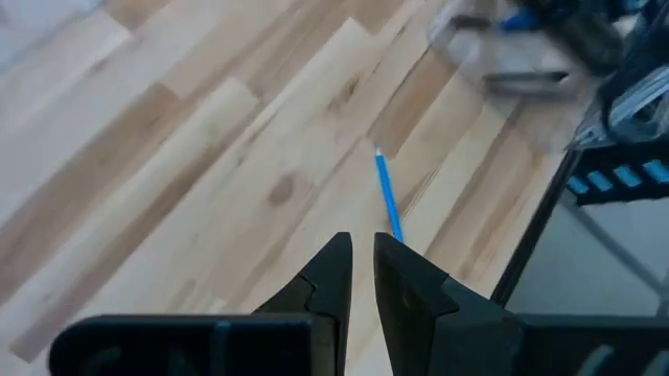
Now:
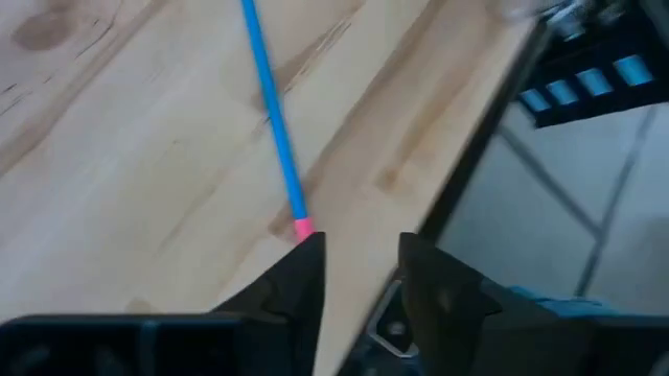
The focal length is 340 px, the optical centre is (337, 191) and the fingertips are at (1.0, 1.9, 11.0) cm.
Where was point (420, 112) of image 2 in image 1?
[486, 224]
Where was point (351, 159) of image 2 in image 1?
[442, 258]
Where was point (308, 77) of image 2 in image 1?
[415, 207]
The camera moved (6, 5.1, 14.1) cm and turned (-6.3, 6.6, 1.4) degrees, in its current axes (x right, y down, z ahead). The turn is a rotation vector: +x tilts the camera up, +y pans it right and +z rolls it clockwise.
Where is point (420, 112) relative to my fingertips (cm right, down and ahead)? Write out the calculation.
In image 1: (486, 224)
Lens distortion: small
Without the rotation = (486, 224) rotated by (6.3, -6.6, -1.4) degrees = (441, 183)
Shift in y = 183 − 112 = 71 px
Pixels from centre = 183 − 191 = -8 px
Depth = (focal length × move down − pixels from centre × move ahead) / shift = (340 × 5.1 − (-8) × 14.1) / 71 = (1734 − (-112.8)) / 71 = 1846.8 / 71 = 26.0 cm
Right of the camera = (x − centre x) × depth / focal length = (420 − 337) × 26.0 / 340 = 6.3 cm
Down from the camera = (y − centre y) × depth / focal length = (112 − 191) × 26.0 / 340 = -6.0 cm
From the fingertips = (right, down, depth) − fingertips = (6.3, -6.0, 26.0) − (1.0, 1.9, 11.0) = (5.3, -7.9, 15.0) cm
Between the fingers? no
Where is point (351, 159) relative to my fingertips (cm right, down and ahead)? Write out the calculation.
In image 1: (442, 258)
Lens distortion: small
Without the rotation = (442, 258) rotated by (6.3, -6.6, -1.4) degrees = (400, 216)
Shift in y = 216 − 159 = 57 px
Pixels from centre = 216 − 191 = 25 px
Depth = (focal length × move down − pixels from centre × move ahead) / shift = (340 × 5.1 − 25 × 14.1) / 57 = (1734 − 352.5) / 57 = 1381.5 / 57 = 24.2 cm
Right of the camera = (x − centre x) × depth / focal length = (351 − 337) × 24.2 / 340 = 1.0 cm
Down from the camera = (y − centre y) × depth / focal length = (159 − 191) × 24.2 / 340 = -2.3 cm
From the fingertips = (right, down, depth) − fingertips = (1.0, -2.3, 24.2) − (1.0, 1.9, 11.0) = (0.0, -4.2, 13.2) cm
Between the fingers? no
